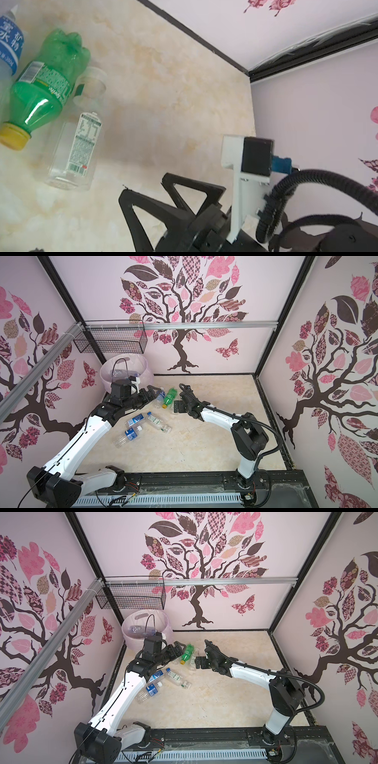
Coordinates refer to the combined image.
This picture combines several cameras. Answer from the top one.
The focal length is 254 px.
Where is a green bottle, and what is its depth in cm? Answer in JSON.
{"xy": [40, 89], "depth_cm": 29.5}
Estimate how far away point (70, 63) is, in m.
0.33
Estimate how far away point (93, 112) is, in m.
0.34
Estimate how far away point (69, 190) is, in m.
0.35
